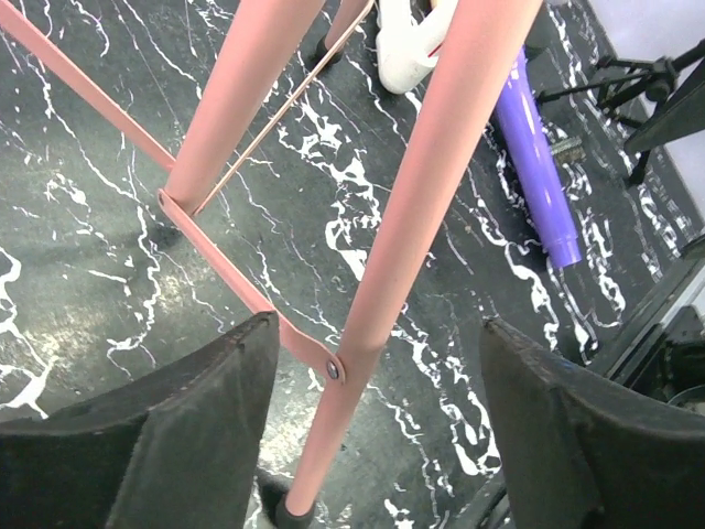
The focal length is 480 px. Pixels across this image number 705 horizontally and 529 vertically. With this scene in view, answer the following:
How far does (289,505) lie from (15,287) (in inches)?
6.58

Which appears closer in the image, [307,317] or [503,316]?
[307,317]

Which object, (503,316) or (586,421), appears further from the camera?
(503,316)

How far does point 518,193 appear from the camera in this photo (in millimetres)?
432

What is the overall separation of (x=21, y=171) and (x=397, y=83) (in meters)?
0.25

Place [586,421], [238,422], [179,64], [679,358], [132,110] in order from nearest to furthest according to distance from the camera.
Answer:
[586,421], [238,422], [132,110], [179,64], [679,358]

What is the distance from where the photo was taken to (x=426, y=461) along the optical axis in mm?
313

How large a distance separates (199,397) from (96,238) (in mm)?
200

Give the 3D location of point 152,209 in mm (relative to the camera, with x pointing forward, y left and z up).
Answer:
(273, 111, 30)

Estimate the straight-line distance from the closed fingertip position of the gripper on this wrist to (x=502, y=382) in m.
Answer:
0.04

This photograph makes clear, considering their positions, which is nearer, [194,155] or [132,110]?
[194,155]

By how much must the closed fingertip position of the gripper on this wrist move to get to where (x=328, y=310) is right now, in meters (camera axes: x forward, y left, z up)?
(0.159, 0.022, -0.010)

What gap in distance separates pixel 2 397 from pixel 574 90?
0.52 m

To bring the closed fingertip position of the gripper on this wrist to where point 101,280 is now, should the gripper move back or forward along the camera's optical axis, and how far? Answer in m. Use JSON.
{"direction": "forward", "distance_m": 0.103}

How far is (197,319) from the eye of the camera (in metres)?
0.27

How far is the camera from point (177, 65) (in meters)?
0.30

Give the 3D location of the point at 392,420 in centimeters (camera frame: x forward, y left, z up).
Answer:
(30.9, -2.7, -10.2)

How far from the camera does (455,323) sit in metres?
0.36

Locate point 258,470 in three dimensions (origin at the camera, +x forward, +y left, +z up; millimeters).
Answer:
(262, 51, -112)

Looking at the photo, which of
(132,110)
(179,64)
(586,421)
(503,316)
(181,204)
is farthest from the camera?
(503,316)

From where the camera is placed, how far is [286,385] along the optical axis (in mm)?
282

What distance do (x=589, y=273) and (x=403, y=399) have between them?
25.6cm

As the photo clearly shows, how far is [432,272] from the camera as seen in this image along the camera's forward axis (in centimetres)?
35.8

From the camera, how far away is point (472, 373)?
1.149 ft

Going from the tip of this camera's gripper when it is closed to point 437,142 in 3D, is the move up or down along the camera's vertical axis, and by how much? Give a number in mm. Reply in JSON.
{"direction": "up", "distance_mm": 43}

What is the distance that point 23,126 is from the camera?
254mm

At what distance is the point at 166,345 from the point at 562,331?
32.5 cm
